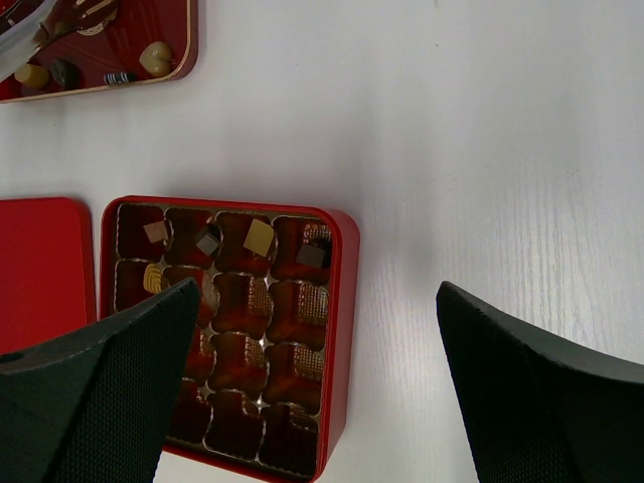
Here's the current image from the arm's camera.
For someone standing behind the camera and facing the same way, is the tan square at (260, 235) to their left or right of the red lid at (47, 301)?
Right.
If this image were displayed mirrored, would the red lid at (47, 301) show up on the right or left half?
Right.
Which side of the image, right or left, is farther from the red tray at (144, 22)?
Right.
